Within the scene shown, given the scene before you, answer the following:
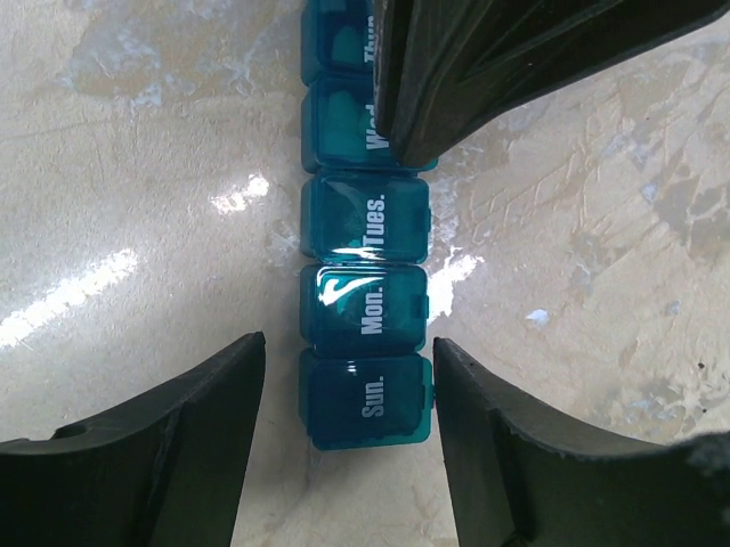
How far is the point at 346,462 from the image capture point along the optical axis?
0.166 meters

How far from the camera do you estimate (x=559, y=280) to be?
0.605ft

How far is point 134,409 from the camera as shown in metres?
0.087

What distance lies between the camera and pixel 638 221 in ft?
0.633

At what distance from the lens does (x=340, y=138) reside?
0.136 metres

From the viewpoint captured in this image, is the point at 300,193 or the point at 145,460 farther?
the point at 300,193

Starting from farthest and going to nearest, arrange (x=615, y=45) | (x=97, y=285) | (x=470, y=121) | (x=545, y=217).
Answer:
(x=545, y=217) > (x=97, y=285) > (x=470, y=121) > (x=615, y=45)

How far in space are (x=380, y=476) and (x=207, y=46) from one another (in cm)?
16.6

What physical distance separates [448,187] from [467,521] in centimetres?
11.4

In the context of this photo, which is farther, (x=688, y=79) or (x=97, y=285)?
(x=688, y=79)

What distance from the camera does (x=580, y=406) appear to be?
7.47 inches

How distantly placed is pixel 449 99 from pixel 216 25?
0.324 feet

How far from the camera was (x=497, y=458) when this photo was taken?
0.256 ft

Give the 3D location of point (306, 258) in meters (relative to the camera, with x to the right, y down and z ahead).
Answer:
(-0.024, -0.007, 0.159)

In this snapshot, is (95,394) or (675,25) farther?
(95,394)

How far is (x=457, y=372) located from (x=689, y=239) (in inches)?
6.14

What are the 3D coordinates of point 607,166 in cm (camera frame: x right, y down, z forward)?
(10.0, -4.7, 18.8)

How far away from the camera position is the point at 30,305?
13.8cm

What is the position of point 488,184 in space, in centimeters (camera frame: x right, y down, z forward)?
(4.6, -3.7, 17.5)

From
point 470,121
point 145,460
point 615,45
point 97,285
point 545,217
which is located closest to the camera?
point 145,460

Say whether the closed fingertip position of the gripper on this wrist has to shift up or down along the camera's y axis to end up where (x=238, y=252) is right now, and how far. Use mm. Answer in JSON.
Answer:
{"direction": "up", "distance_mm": 33}

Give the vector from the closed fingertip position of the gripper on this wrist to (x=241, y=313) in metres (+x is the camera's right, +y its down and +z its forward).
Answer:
(-0.037, -0.012, 0.006)

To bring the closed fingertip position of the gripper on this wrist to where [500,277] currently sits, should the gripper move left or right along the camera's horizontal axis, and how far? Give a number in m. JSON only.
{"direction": "right", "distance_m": 0.059}

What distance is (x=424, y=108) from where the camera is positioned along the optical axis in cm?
9.5

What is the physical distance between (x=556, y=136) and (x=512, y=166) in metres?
0.024

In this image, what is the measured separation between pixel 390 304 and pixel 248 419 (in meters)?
0.055

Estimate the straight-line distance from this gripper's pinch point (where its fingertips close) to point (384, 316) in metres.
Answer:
0.018
